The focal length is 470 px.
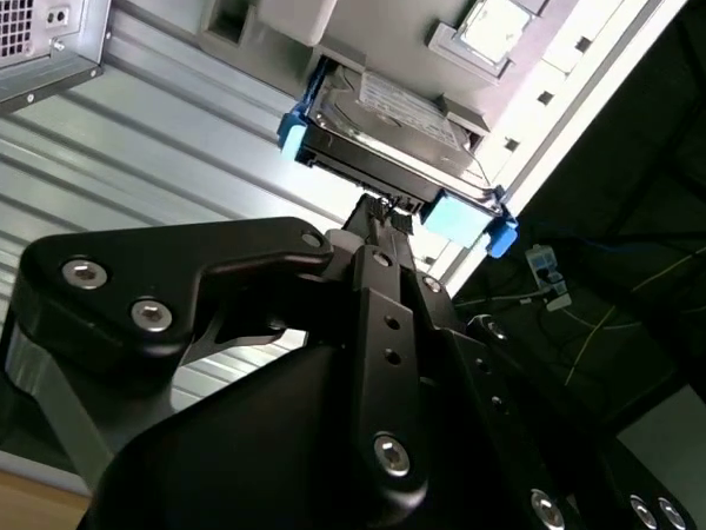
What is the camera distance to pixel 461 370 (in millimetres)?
91

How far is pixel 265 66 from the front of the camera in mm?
326

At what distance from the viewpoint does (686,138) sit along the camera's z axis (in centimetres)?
115.0

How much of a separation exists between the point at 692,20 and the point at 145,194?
1217 millimetres

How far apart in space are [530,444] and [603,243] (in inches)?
54.74

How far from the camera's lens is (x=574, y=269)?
135.6 cm

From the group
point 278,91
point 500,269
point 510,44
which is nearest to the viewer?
point 510,44

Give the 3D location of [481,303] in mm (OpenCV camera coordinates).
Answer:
(404, 120, 1462)

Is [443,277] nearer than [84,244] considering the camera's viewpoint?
No

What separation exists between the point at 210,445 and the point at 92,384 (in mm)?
22

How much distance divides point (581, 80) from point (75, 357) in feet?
1.181

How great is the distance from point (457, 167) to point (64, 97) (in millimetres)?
309

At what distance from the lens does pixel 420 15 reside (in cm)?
30.2

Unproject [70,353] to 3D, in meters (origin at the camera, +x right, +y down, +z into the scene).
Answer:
(-0.043, 0.013, 0.069)

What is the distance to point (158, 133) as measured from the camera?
14.26 inches

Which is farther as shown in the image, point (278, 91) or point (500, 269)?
point (500, 269)

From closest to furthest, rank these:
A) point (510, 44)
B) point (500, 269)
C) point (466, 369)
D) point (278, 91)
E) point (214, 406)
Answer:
point (214, 406) → point (466, 369) → point (510, 44) → point (278, 91) → point (500, 269)

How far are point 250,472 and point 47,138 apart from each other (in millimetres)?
406

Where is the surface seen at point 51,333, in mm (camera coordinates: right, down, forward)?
(-45, 10, 68)

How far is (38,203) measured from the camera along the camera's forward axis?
0.401 meters

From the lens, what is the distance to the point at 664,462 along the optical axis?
5.059 feet

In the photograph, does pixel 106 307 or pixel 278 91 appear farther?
pixel 278 91

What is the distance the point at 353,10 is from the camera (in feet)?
0.991
